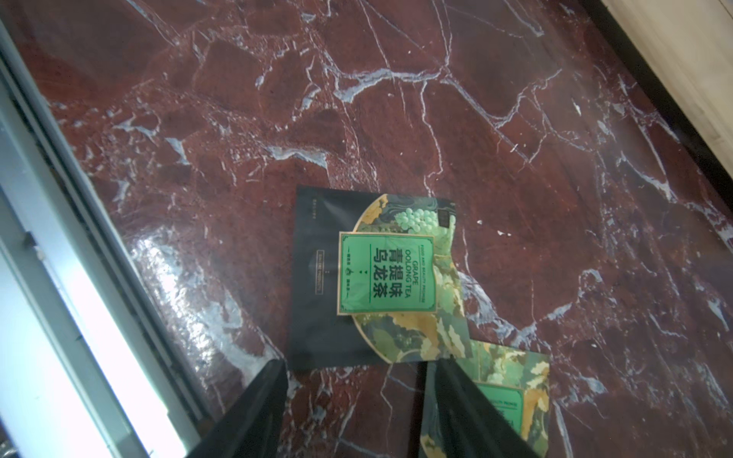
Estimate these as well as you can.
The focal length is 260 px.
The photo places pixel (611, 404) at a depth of 15.6 cm.
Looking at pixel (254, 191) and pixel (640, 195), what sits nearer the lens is pixel (254, 191).
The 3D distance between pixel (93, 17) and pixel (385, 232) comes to 17.2 cm.
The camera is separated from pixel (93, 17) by 12.3 cm.
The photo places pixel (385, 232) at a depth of 13.4 cm.
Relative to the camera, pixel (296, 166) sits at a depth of 13.5 cm.
